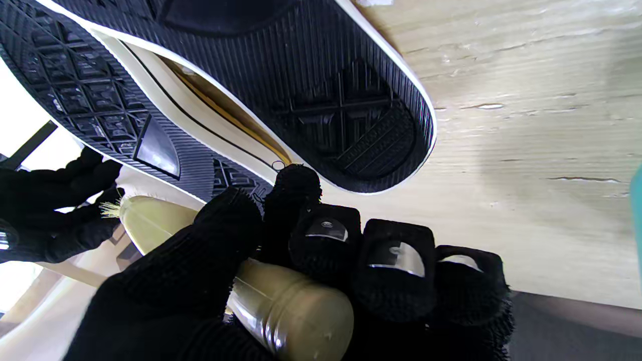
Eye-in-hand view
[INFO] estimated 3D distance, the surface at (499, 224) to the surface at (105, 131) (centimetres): 32.1
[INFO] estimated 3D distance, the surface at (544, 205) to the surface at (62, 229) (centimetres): 38.3
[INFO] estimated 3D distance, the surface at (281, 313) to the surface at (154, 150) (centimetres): 18.3
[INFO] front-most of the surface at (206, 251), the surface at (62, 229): surface at (206, 251)
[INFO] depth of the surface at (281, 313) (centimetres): 6.8
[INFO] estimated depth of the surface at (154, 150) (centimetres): 20.2
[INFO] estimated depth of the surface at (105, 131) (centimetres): 19.6
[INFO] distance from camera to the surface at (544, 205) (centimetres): 19.8
